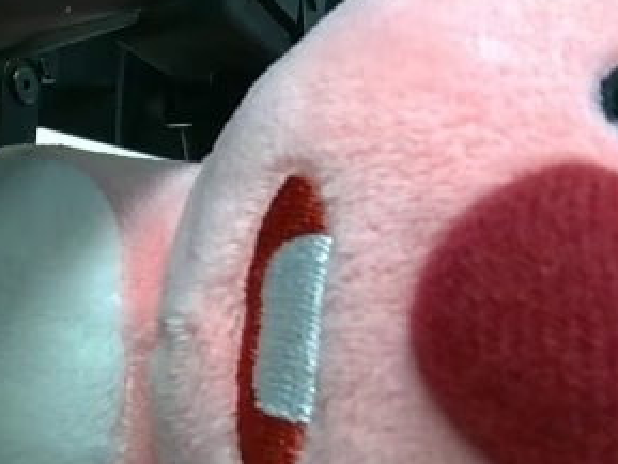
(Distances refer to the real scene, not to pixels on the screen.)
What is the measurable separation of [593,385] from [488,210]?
16mm

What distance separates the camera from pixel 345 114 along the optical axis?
0.265 feet

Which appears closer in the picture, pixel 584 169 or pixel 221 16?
pixel 584 169

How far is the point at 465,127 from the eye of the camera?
0.251ft

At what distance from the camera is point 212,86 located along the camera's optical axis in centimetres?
13.6

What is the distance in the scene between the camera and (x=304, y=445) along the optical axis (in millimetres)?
77

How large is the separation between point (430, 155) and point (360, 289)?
0.53 inches

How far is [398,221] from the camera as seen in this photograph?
7.6cm

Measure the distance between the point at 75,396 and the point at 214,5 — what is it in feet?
0.188

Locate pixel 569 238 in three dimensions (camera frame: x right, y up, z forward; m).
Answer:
(0.020, 0.000, 0.070)

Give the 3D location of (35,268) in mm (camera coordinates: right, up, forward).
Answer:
(-30, -4, 90)

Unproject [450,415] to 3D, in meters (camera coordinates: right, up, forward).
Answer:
(0.011, -0.015, 0.072)

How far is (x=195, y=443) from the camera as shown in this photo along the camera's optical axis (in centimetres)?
8.3

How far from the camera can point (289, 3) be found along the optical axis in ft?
0.430

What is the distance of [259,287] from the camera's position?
3.19 inches

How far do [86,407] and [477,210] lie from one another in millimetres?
46

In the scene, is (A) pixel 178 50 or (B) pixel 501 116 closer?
(B) pixel 501 116

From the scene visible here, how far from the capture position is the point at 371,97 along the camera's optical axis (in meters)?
0.080

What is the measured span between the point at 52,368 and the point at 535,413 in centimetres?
4.9
